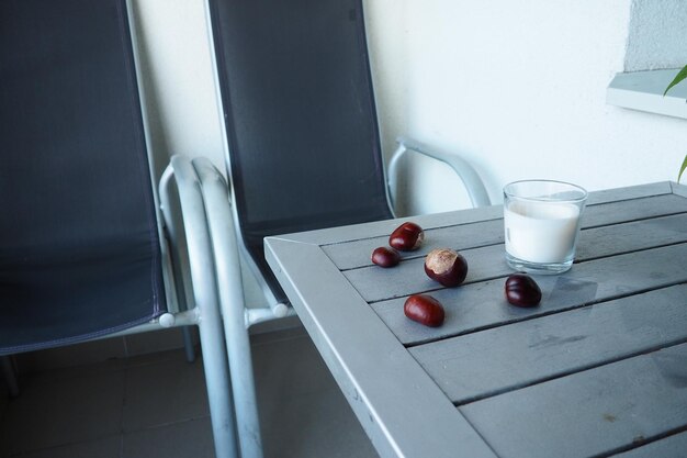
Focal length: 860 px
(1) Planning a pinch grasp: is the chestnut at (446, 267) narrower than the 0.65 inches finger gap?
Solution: No.
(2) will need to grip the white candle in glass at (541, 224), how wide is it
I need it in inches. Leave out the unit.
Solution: 3.1
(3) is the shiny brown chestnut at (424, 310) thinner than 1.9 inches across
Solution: Yes.
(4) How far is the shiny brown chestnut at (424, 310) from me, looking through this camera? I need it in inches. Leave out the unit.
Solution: 25.2
